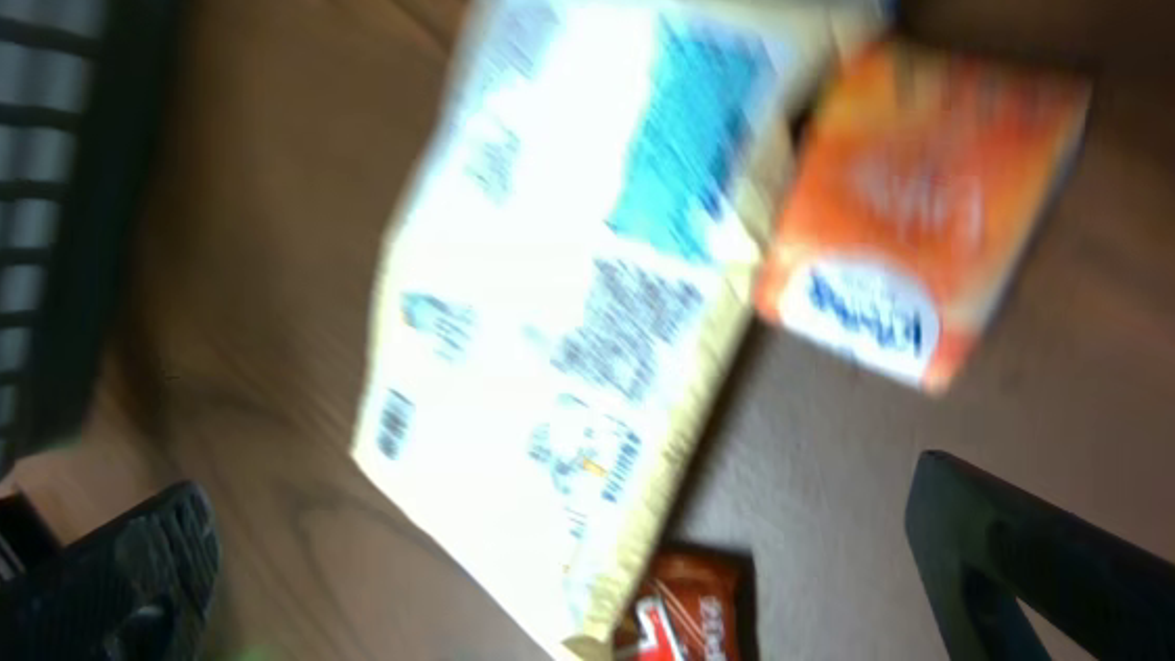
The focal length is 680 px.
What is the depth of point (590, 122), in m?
0.192
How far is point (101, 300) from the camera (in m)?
0.374
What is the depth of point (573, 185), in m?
0.196
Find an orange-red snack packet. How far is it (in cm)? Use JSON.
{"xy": [941, 139], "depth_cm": 15.3}
